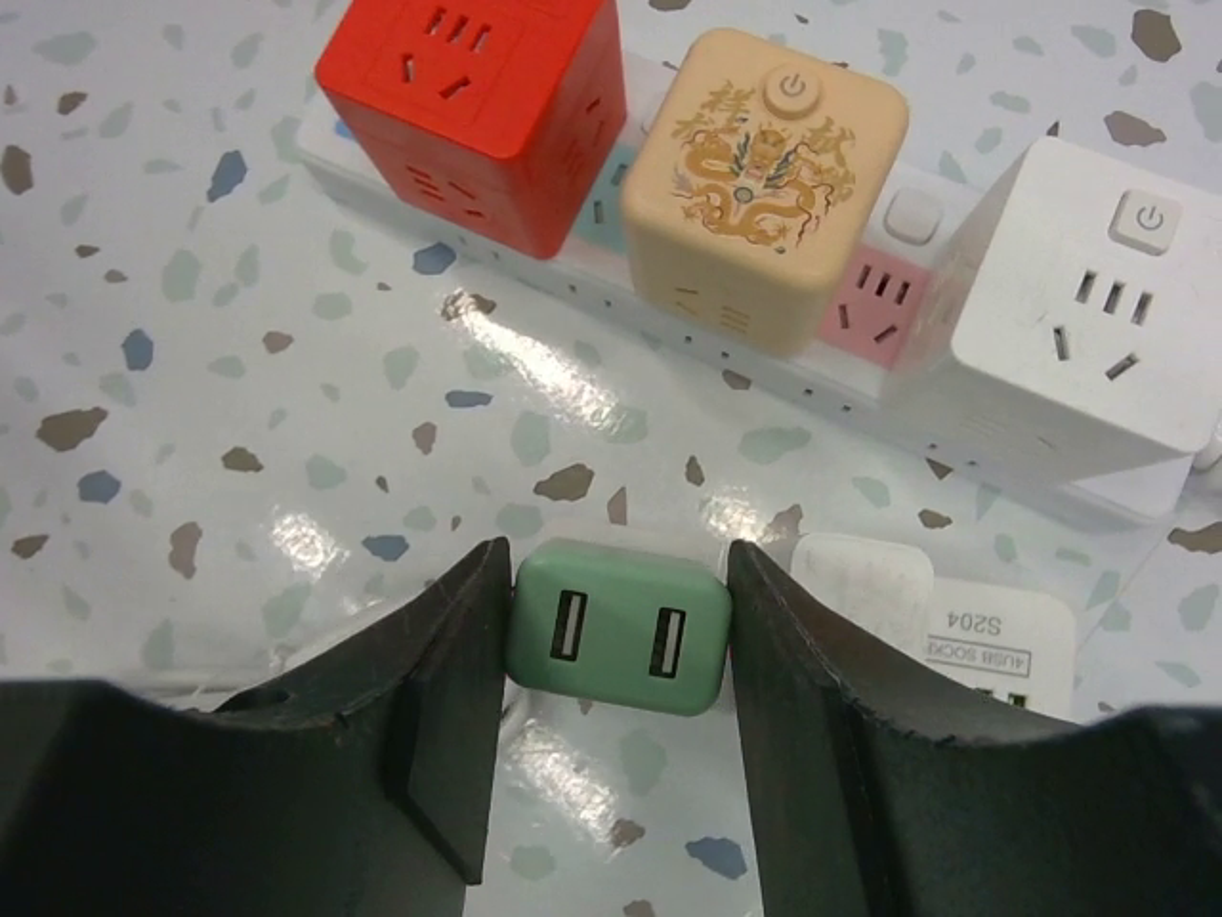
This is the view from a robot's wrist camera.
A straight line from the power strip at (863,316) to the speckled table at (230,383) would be 8.6 in long.
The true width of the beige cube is 2.2 in.
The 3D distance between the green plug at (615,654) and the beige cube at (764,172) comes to 4.5 in.
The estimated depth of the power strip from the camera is 8.9 in.
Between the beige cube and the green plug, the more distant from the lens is the beige cube.
